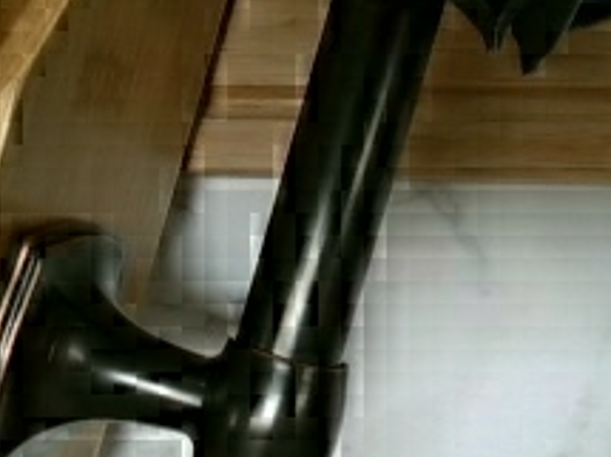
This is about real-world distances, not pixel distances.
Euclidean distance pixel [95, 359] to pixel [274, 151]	107 millimetres.
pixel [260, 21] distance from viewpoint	243 millimetres.
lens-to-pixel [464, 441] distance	254 millimetres.
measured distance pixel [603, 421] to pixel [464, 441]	40 millimetres.
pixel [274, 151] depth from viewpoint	244 millimetres.
